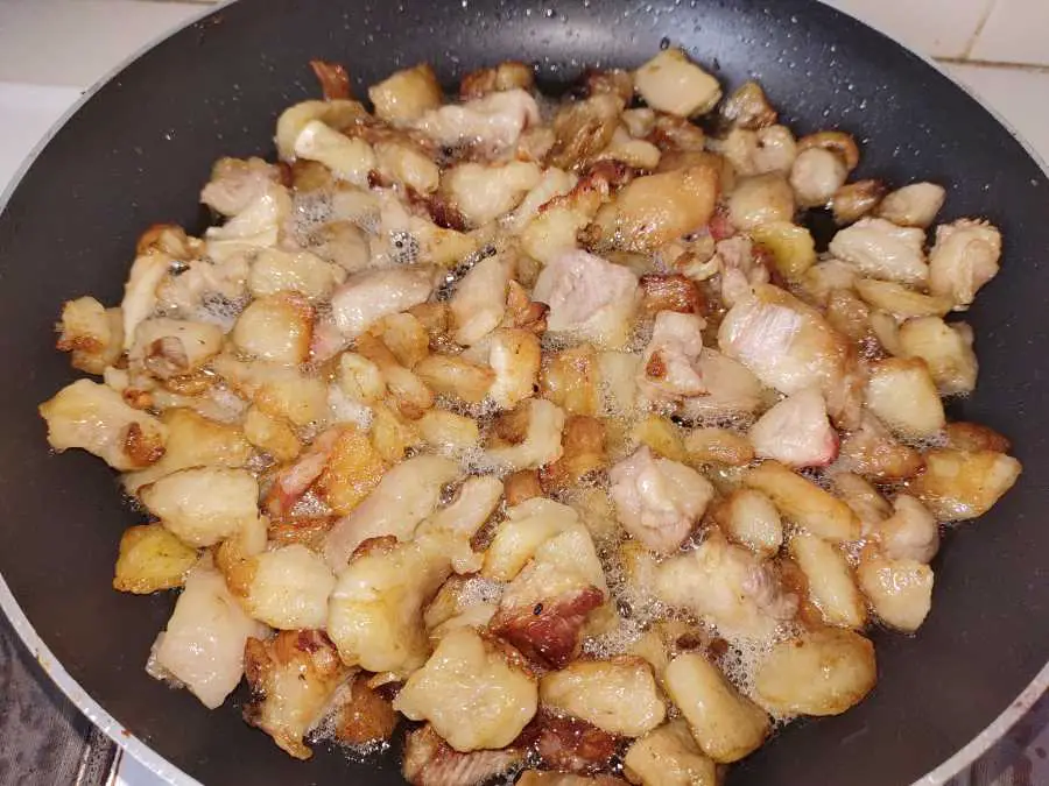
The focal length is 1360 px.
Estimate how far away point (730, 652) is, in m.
0.331
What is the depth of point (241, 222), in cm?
38.7
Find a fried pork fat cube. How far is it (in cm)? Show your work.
Location: (204, 638)
Edge pixels: (201, 702), (213, 567)
Apparent size = √((213 − 201)² + (702 − 567)²) = 136 px
True size ≈ 3.2 cm
Distance from the camera = focal length × true size / apparent size = 1360 × 3.2 / 136 = 32.0 cm
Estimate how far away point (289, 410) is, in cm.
35.2
